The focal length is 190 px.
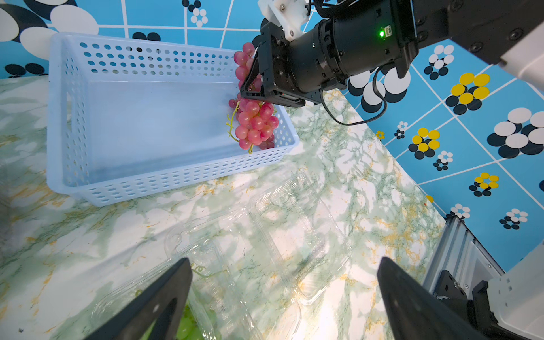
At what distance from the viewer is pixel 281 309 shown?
304 mm

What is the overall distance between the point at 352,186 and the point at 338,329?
11.16 inches

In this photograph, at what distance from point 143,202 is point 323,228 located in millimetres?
331

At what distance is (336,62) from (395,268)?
16.1 centimetres

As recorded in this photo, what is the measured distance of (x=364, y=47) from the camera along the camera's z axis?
159 mm

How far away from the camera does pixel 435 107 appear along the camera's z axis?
0.566 meters

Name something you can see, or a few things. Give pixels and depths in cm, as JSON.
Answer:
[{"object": "empty container", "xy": [294, 235], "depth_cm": 37.0}]

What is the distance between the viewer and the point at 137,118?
1.166 ft

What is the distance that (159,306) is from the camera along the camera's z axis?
0.077m

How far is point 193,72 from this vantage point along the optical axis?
0.427 meters

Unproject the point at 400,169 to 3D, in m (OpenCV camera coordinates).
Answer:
(0.384, 0.030, 0.615)

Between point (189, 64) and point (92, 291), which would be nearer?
point (92, 291)

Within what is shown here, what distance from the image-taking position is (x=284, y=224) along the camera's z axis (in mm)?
372

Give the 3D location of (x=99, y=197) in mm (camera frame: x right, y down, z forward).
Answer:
(-237, 46, 248)

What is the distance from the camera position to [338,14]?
0.563 feet

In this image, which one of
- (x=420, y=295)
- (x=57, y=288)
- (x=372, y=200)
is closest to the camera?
(x=420, y=295)

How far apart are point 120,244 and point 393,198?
1.984 feet

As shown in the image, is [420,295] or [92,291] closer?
[420,295]
